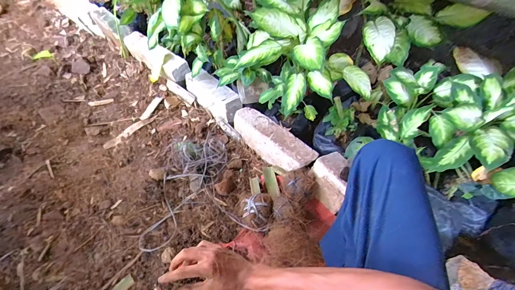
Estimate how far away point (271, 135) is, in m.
0.904
